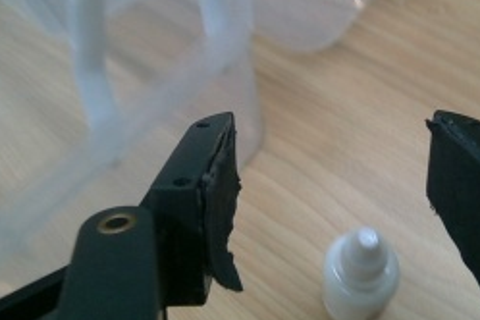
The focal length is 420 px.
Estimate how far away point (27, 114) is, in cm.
27.8
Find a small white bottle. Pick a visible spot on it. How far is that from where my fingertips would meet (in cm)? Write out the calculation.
Where the fingertips would meet: at (331, 138), depth ~ 11.2 cm
Small white bottle: at (359, 261), depth ~ 14.1 cm
Ahead = object depth - fingertip depth = 14.1 - 11.2 = 2.9 cm
Right of the fingertips ~ 1.2 cm
Down from the fingertips ~ 4.3 cm
Distance = sqrt(ahead**2 + right**2 + down**2) = sqrt(2.9**2 + 1.2**2 + 4.3**2) = 5.3 cm
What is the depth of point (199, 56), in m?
0.163
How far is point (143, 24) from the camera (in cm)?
32.5
